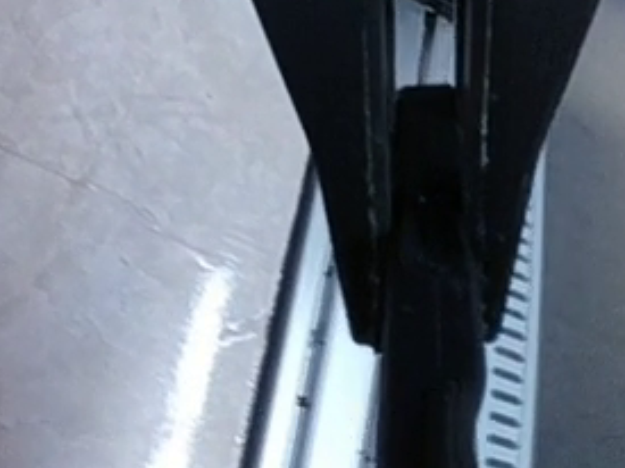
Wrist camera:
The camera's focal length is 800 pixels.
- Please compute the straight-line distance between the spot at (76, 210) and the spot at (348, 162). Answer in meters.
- 0.204 m.
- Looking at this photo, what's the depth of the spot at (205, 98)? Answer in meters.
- 0.341 m.
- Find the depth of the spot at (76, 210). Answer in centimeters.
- 29.1 cm.
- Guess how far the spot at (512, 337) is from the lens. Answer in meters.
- 0.372 m.
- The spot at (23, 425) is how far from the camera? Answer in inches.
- 9.9 in.
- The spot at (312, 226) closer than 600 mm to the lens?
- Yes.
